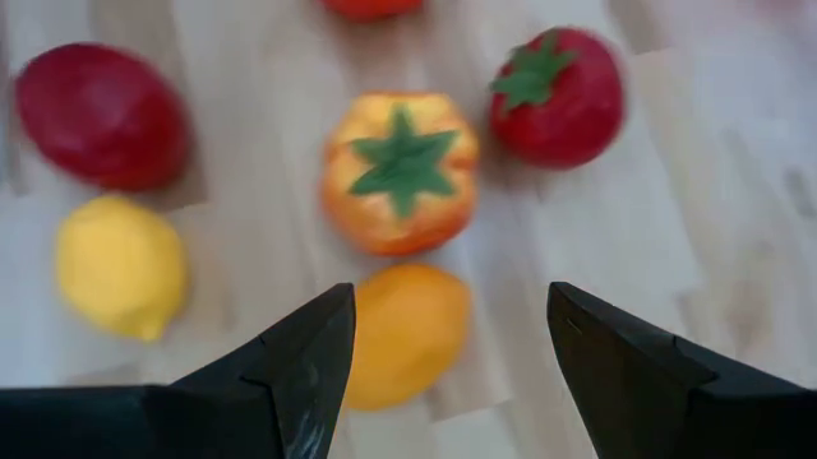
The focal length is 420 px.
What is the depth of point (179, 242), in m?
0.209
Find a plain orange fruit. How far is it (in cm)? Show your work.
Position in the image: (407, 334)
Endpoints: (403, 403), (417, 263)
Span in the image = √((417 - 403)² + (403 - 263)²) = 141 px
Actual span ≈ 6.4 cm
Depth = focal length · actual span / span in the image = 420 · 6.4 / 141 = 19.1 cm
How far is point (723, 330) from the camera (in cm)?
24.1
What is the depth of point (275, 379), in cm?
6.1
